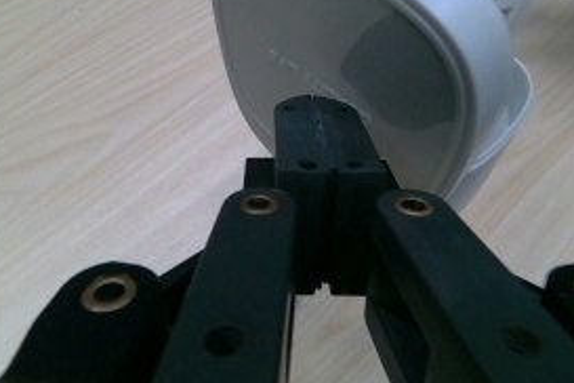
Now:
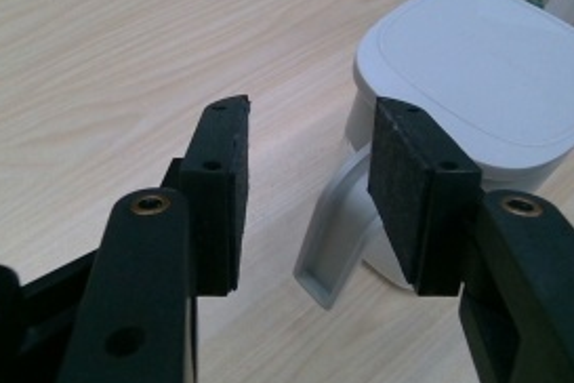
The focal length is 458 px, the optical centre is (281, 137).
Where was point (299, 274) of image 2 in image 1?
hidden
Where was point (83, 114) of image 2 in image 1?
[52, 138]
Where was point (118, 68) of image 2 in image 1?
[86, 88]
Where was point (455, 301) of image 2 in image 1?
hidden
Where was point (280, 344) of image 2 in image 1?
hidden
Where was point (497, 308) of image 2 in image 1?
on the gripper
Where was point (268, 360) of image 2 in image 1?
hidden
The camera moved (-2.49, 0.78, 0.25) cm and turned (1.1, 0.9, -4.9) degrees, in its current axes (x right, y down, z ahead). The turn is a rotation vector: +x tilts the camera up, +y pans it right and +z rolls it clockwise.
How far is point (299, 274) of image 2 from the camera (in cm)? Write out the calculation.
In image 1: hidden, so can't triangulate
Depth: about 19.0 cm
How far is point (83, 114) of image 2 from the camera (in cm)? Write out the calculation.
In image 1: (52, 138)
Lens distortion: small
With the camera's turn undone = (52, 138) rotated by (-1.1, -0.9, 4.9) degrees = (43, 127)
Shift in x = 43 - 83 = -40 px
Pixels from centre = 43 - 281 = -238 px
Depth = (focal length * move right - pixels from centre * move ahead) / shift = (458 * (-2.49) - (-238) * 0.25) / (-40) = (-1140.42 - (-59.5)) / (-40) = -1080.92 / (-40) = 27.0 cm
